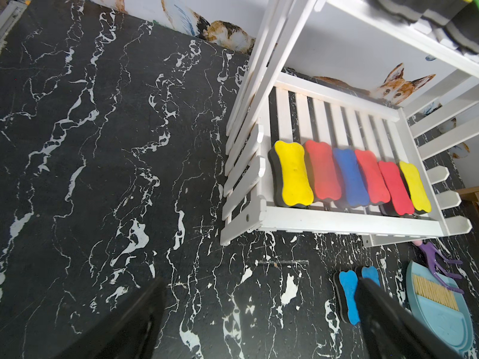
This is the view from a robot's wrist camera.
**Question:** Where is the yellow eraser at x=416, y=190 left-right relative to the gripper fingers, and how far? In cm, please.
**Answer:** right by 21.7

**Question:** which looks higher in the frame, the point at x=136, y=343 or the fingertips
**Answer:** the fingertips

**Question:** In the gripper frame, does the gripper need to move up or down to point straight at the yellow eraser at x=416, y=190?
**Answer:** down

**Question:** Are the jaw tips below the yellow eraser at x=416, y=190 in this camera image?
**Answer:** yes

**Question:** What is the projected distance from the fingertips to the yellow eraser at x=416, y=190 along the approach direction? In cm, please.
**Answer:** 18.0

